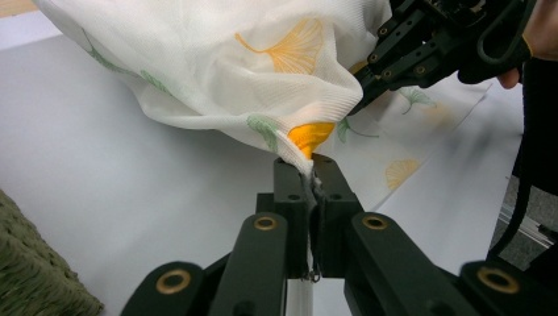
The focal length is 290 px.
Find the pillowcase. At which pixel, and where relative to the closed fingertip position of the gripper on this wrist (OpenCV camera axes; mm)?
(263, 84), offset (-17, -41, 19)

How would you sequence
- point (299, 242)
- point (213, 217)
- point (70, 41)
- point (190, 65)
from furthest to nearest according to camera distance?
1. point (70, 41)
2. point (213, 217)
3. point (190, 65)
4. point (299, 242)

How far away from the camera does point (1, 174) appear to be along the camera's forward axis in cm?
19.6

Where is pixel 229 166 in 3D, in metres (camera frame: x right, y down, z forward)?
(-0.041, 0.007, 0.234)

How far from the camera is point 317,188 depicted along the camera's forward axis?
0.290 feet

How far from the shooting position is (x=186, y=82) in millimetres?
141

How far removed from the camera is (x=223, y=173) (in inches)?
9.04

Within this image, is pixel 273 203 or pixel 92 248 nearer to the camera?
pixel 273 203

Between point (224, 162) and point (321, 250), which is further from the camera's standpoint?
point (224, 162)

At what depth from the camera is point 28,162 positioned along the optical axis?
8.09 inches

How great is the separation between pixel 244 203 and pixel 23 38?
0.289m

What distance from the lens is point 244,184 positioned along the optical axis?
0.741ft

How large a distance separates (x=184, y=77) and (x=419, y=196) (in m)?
0.211

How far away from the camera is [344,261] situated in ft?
0.257

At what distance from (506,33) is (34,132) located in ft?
1.118

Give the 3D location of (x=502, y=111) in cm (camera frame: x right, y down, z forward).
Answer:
(28.4, -6.0, 36.1)

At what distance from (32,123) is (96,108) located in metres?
0.046

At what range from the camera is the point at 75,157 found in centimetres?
21.5
